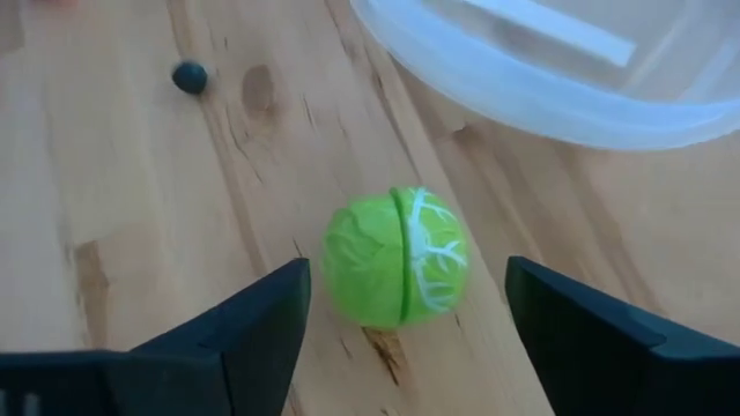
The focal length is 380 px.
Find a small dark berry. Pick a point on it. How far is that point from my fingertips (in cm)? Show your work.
Where the fingertips would meet: at (411, 274), depth: about 10.9 cm
Small dark berry: at (189, 74), depth: about 17.8 cm
Forward = object depth - fingertip depth = 17.8 - 10.9 = 6.9 cm
Right of the fingertips: about -9.9 cm
Down from the fingertips: about -8.3 cm
Straight-line distance = sqrt(forward^2 + right^2 + down^2) = sqrt(6.9^2 + (-9.9)^2 + (-8.3)^2) = 14.6 cm
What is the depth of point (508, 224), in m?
0.16
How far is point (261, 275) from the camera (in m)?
0.17
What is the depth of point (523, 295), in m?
0.10
